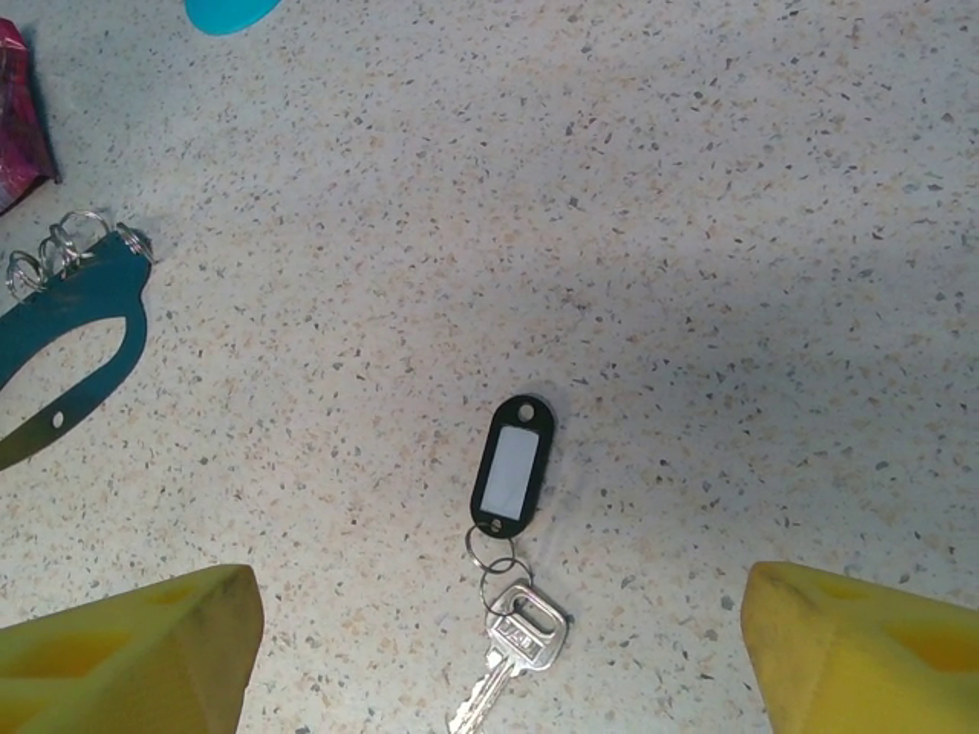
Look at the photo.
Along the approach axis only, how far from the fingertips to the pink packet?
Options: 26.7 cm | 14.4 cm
26.7 cm
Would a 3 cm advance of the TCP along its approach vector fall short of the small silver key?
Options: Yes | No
Yes
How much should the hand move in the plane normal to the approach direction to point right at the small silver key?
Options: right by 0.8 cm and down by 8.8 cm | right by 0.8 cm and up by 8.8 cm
right by 0.8 cm and down by 8.8 cm
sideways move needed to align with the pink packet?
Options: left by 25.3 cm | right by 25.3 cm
left by 25.3 cm
